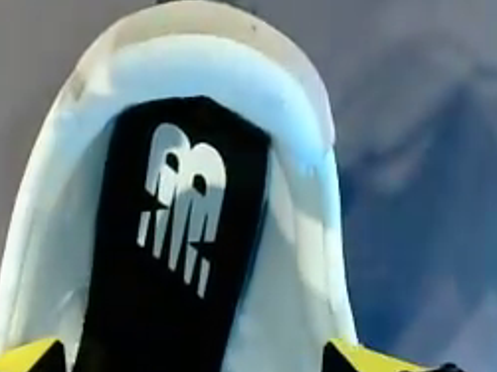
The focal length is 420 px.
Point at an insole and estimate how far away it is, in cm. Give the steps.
Pixel: (183, 181)
Edge pixels: (88, 304), (232, 318)
Span in the image = √((232 - 88)² + (318 - 304)²) = 145 px
Actual span ≈ 5.4 cm
Depth = focal length × actual span / span in the image = 420 × 5.4 / 145 = 15.6 cm
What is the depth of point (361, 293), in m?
0.200
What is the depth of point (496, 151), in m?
0.198
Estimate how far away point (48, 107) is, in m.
0.175
